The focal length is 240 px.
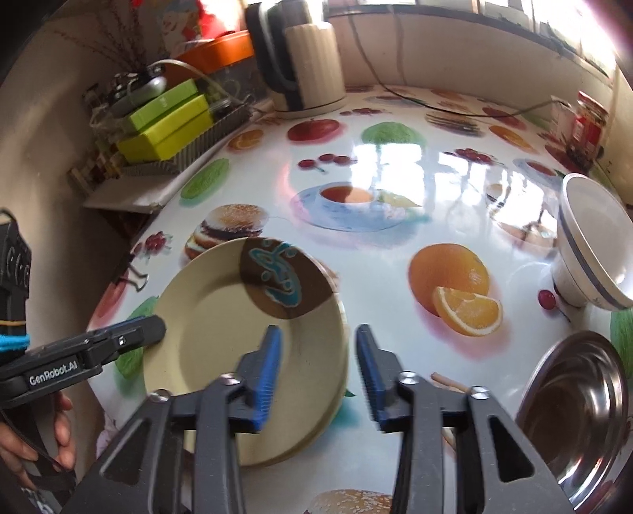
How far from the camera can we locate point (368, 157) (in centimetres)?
25.7

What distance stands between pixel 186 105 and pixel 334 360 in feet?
1.635

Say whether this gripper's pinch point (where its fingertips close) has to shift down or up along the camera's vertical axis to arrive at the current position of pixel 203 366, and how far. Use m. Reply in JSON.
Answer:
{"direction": "down", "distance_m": 0.027}

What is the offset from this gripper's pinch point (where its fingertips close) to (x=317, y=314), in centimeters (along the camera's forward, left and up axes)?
(0.1, 0.0, 1.1)

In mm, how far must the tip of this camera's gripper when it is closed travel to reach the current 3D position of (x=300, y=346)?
11

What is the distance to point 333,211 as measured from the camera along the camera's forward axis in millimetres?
217

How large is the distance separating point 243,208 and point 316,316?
0.170 metres

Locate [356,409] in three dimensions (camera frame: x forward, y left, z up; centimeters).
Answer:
(12.5, -2.4, -8.2)

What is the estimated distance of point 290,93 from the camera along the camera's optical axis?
33.3 centimetres

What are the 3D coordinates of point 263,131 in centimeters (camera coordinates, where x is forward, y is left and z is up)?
(36.7, 9.1, 23.7)

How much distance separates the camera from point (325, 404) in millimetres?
100

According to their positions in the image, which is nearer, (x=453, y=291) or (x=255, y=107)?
(x=453, y=291)

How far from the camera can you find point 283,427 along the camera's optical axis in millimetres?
101

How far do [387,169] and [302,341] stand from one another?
201 mm

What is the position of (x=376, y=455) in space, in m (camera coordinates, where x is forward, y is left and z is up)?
(0.105, -0.035, -0.107)

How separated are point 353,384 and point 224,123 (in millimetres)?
494

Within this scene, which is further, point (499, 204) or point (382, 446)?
point (499, 204)

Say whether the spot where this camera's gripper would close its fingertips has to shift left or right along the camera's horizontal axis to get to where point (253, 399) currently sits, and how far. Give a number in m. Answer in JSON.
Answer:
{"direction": "left", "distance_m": 0.021}

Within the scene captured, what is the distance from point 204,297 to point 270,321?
0.058 meters

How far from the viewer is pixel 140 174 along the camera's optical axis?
442 mm

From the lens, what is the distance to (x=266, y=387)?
75 millimetres

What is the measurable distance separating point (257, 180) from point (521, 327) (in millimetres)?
304

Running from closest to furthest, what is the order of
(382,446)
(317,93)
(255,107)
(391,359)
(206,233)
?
(391,359) → (382,446) → (206,233) → (317,93) → (255,107)

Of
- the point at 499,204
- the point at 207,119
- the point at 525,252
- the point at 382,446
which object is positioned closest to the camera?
the point at 382,446

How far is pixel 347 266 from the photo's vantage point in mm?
181

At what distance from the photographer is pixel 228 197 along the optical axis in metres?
0.271
